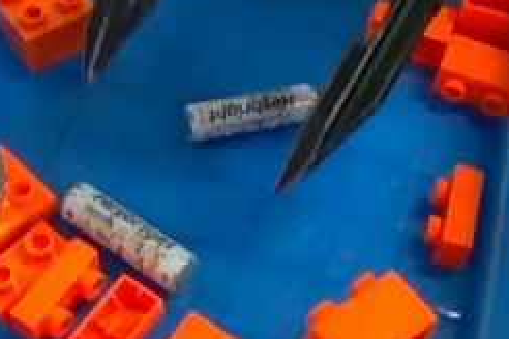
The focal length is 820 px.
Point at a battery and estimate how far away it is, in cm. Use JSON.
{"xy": [147, 249], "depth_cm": 24.8}
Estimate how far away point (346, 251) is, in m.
0.263
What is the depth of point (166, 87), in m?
0.303
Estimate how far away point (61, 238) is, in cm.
25.5
